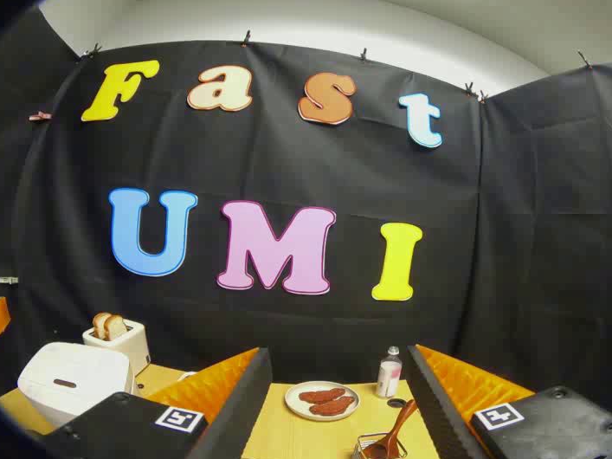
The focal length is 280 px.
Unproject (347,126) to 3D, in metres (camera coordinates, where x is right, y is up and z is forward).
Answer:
(0.149, 0.441, 0.968)

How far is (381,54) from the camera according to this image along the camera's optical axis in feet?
3.779

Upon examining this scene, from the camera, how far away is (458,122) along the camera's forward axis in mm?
1083

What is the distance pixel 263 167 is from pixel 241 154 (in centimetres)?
9.7

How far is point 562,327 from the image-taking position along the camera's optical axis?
1.761 feet

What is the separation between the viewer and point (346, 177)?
93.2cm

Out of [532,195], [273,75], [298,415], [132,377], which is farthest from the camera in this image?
[273,75]

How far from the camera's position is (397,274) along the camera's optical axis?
915mm

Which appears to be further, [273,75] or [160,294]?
[273,75]

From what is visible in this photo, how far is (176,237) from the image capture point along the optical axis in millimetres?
843

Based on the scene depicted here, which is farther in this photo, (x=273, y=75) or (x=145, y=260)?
(x=273, y=75)

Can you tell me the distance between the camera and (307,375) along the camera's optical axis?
0.843m

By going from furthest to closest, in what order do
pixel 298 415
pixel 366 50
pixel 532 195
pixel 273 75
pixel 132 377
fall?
1. pixel 366 50
2. pixel 273 75
3. pixel 532 195
4. pixel 298 415
5. pixel 132 377

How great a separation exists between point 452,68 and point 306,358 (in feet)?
6.308

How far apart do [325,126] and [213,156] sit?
0.420 meters

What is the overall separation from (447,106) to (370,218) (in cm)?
78.9

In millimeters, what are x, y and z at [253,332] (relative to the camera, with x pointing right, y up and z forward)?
(-180, -383, 844)

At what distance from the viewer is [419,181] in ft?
3.223

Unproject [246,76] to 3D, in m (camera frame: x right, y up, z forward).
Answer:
(-0.253, 0.674, 0.918)

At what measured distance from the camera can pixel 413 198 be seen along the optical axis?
3.160 ft

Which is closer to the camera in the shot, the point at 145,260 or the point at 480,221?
the point at 145,260

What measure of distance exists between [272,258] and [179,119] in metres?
0.658

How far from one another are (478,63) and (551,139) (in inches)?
45.37
